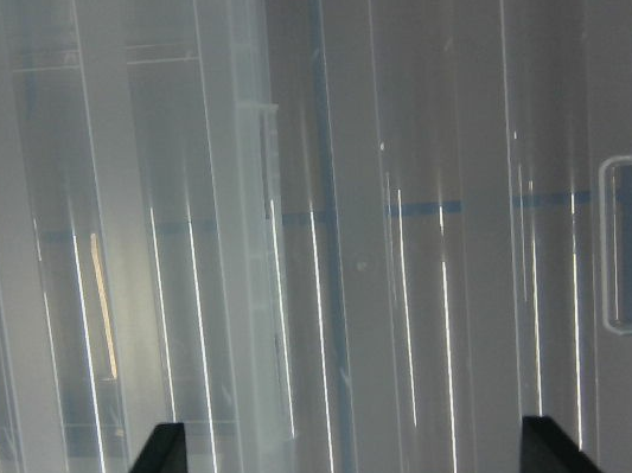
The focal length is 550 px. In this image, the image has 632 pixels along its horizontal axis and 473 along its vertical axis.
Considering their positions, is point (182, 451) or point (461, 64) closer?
point (182, 451)

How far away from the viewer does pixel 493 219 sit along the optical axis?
0.452 m

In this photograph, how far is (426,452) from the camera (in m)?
0.480

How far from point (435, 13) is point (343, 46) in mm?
77

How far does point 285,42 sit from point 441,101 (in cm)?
13.5

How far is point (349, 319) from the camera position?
0.468 m

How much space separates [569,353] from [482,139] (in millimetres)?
196

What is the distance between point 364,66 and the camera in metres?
0.441

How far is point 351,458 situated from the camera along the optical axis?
0.484m

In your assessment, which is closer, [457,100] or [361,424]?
[457,100]

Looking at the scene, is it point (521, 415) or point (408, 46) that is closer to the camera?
point (408, 46)

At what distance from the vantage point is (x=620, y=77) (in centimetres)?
43.3

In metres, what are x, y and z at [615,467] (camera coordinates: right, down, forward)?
(0.259, 0.199, 0.473)

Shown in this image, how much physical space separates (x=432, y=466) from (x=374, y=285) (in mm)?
170

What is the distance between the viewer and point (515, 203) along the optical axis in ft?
1.475

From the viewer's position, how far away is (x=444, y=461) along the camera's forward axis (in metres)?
0.481

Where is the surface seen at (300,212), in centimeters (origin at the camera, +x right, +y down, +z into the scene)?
(-1.3, -2.0, 45.8)

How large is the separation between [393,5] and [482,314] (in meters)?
0.264

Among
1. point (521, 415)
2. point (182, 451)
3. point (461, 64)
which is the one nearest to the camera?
point (182, 451)

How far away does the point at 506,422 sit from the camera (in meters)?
0.473

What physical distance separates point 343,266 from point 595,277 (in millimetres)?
209

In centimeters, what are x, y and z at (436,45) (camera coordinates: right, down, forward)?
(9.7, -15.3, 43.7)

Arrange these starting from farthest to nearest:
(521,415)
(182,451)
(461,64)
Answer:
1. (521,415)
2. (461,64)
3. (182,451)
